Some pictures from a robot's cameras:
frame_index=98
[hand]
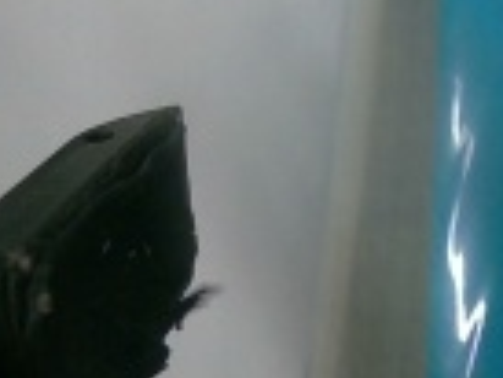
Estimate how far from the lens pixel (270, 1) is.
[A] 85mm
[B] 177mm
[B]
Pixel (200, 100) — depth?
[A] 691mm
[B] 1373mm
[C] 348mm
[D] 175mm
[D]
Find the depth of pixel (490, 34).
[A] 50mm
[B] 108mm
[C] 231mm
[B]
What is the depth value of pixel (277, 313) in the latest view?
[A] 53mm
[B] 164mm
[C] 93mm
[B]
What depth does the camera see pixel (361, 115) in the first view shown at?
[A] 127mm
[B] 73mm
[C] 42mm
[A]
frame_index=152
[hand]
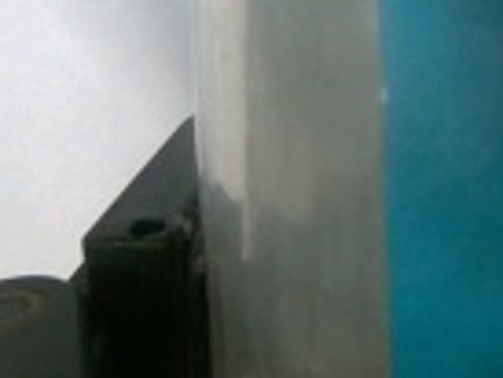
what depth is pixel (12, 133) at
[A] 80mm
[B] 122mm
[B]
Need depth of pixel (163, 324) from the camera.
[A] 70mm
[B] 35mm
[A]
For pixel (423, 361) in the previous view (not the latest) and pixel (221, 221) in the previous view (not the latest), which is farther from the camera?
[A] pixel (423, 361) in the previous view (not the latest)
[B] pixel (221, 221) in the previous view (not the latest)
[B]
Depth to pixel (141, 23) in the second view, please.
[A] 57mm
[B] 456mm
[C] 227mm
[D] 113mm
[D]
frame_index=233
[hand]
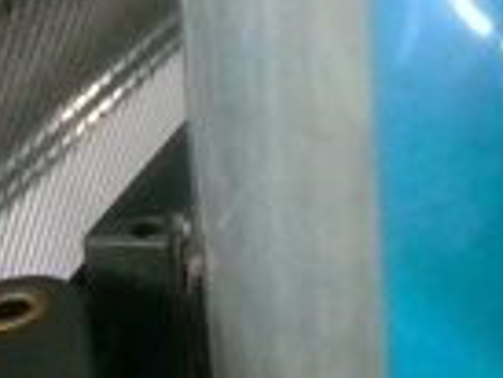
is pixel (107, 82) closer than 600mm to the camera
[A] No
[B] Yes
[B]
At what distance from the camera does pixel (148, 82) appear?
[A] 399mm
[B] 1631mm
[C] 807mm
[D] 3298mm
[A]
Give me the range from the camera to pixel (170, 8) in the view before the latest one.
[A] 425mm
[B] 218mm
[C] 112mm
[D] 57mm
[C]
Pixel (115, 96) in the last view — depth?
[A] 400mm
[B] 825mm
[A]
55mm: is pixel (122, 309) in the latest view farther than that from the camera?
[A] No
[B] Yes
[B]
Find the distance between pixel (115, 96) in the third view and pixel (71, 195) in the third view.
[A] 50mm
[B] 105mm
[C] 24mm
[A]
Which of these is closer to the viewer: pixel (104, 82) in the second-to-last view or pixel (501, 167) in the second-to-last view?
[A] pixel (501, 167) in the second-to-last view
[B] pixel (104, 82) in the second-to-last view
[A]
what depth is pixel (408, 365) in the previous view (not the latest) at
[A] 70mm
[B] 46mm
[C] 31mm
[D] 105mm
[B]
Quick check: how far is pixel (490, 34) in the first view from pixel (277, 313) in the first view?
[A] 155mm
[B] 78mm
[B]
